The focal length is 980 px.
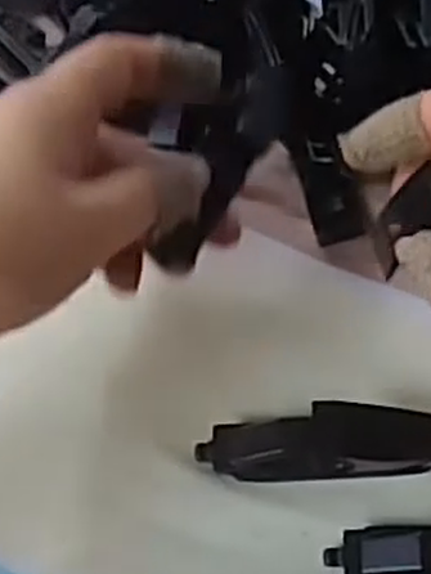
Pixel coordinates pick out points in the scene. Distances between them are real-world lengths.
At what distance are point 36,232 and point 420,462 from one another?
138 mm

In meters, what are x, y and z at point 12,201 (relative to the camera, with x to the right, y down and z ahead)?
(-0.050, -0.021, 0.249)

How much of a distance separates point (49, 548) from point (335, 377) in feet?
0.35

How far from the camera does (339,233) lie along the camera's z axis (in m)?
0.35

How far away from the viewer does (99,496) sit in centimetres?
31.4

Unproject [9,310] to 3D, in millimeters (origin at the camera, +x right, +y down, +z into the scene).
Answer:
(-52, 6, 254)

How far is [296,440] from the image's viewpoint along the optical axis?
30.5 cm

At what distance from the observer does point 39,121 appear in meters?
0.26

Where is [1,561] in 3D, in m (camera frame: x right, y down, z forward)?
(-0.066, 0.086, 0.308)

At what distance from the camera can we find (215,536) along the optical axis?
1.000 ft

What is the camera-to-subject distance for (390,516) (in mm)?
303

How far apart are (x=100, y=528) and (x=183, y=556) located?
2.8cm

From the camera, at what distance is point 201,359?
32.3 cm

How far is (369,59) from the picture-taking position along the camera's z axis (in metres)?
0.34

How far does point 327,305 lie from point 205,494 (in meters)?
0.07

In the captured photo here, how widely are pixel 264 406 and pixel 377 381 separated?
0.126ft

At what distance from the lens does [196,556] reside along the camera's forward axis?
303mm

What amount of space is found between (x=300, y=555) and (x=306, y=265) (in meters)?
0.10
